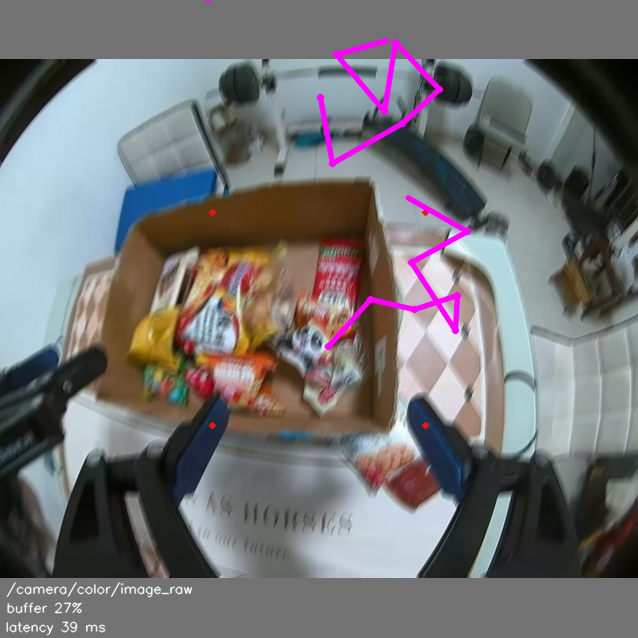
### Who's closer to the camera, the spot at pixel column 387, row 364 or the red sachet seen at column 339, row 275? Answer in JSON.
{"estimate": "spot at pixel column 387, row 364"}

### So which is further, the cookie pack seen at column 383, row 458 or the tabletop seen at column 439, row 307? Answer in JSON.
{"estimate": "tabletop"}

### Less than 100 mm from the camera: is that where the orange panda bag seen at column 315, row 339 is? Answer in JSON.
{"estimate": false}

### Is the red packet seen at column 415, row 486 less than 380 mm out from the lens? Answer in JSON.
{"estimate": true}

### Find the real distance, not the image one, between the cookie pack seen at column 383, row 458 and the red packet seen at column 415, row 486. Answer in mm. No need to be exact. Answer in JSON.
{"estimate_mm": 60}

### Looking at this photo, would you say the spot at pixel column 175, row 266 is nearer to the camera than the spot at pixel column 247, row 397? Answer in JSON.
{"estimate": false}

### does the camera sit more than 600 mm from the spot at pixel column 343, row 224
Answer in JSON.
{"estimate": false}

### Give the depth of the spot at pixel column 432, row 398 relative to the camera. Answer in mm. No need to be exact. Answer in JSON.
{"estimate_mm": 270}

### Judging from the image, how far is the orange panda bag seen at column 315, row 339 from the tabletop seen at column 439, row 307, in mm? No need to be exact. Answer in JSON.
{"estimate_mm": 180}

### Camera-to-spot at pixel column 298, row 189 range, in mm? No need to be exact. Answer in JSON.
{"estimate_mm": 235}

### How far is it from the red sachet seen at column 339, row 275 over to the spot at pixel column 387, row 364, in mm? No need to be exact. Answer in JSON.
{"estimate_mm": 144}

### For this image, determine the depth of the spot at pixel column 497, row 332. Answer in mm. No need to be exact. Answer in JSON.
{"estimate_mm": 282}

